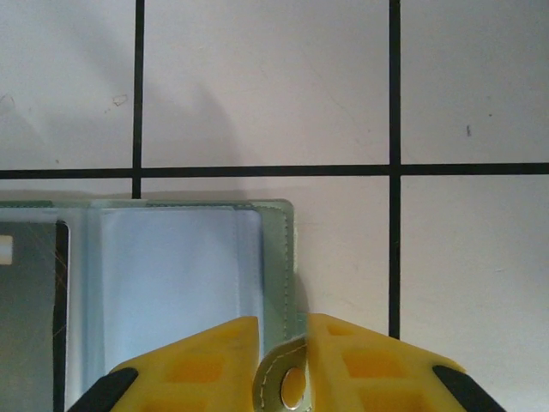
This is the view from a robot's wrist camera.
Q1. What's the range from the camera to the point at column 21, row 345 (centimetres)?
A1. Somewhere near 13.0 cm.

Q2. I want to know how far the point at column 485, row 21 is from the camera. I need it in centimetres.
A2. Maybe 11.6 cm.

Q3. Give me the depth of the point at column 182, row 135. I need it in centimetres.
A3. I'd say 13.3 cm.

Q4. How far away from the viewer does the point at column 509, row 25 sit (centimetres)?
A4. 11.5 cm from the camera.

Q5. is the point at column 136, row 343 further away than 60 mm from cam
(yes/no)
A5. yes

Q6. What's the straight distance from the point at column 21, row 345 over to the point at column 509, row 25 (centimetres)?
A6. Looks like 21.4 cm.

